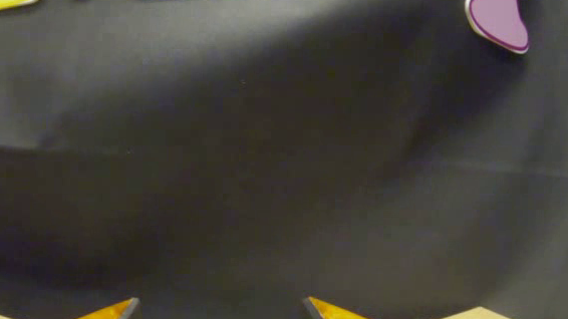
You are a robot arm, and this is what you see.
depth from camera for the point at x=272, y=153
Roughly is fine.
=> Roughly 25 cm
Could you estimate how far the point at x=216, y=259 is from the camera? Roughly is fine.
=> Roughly 25 cm
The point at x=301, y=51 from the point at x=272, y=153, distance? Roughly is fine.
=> Roughly 10 cm
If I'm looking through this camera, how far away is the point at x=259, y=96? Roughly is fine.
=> Roughly 25 cm
